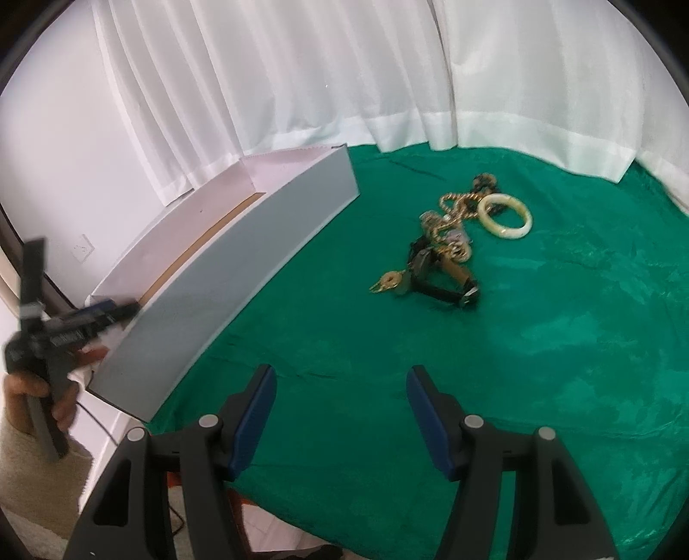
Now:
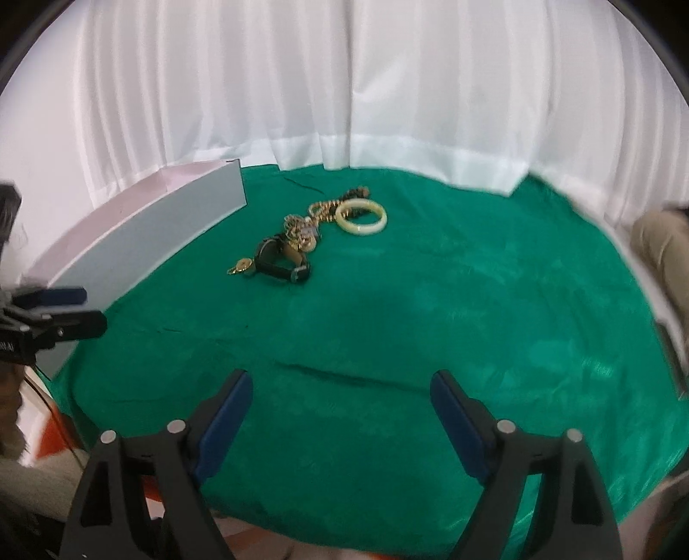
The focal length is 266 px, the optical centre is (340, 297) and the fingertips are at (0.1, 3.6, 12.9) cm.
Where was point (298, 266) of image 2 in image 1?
[467, 287]
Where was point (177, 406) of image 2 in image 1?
[354, 478]
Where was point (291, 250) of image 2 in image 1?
[449, 263]
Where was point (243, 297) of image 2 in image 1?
[405, 326]
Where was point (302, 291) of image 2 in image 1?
[476, 319]
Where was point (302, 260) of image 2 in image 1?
[467, 278]
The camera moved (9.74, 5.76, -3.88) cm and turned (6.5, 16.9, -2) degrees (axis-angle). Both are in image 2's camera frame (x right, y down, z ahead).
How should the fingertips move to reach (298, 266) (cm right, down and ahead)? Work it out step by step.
Same point in image 1: (467, 287)
Lens distortion: too large to triangulate
Estimated depth: about 31.6 cm
Right of the camera = (x - centre x) * depth / focal length = (298 - 340) * 31.6 / 266 = -5.0 cm
Down from the camera = (y - centre y) * depth / focal length = (266 - 297) * 31.6 / 266 = -3.7 cm
Offset = (right, down, depth) - fingertips = (-5.0, -3.7, 31.6) - (0.1, 3.6, 12.9) = (-5.1, -7.3, 18.7) cm
Between the fingers? no
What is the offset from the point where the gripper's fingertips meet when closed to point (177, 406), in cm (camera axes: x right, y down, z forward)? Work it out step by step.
Same point in image 1: (354, 478)
Lens distortion: large, but it has little effect on this depth
With the camera's turn undone = (354, 478) rotated by (-6.5, -16.9, 2) degrees = (264, 533)
Disparity in y = 533 - 406 = 127 px
Pixels from centre = 533 - 297 = 236 px
Depth = (focal length * move down - pixels from centre * move ahead) / disparity = (266 * 5.76 - 236 * (-3.88)) / 127 = (1532.16 - (-915.68)) / 127 = 2447.84 / 127 = 19.3 cm
Right of the camera: about -14.8 cm
Down from the camera: about 10.0 cm
Offset = (right, down, depth) - fingertips = (-14.8, 10.0, 19.3) - (0.1, 3.6, 12.9) = (-14.9, 6.4, 6.4) cm
Between the fingers? no
